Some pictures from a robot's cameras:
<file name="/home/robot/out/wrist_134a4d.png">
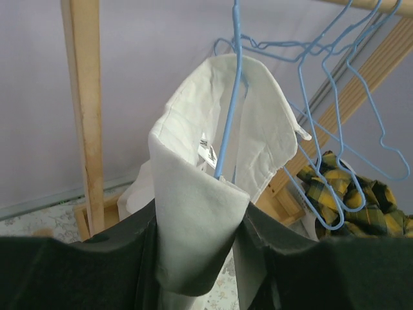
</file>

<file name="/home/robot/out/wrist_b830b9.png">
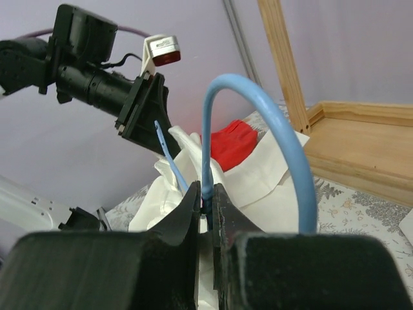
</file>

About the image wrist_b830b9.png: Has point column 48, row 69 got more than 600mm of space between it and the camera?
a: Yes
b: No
b
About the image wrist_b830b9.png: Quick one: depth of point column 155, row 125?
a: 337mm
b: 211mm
a
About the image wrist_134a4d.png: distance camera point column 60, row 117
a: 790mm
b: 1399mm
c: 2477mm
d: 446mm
d
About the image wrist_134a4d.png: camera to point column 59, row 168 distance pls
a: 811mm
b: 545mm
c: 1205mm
b
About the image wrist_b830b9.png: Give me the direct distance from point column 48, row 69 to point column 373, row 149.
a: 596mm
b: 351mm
a
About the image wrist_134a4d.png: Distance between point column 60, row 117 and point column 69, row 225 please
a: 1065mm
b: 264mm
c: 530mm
b
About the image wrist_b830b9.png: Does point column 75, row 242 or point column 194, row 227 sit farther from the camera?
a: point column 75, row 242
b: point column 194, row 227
b
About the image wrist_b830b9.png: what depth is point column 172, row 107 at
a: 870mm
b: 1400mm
a
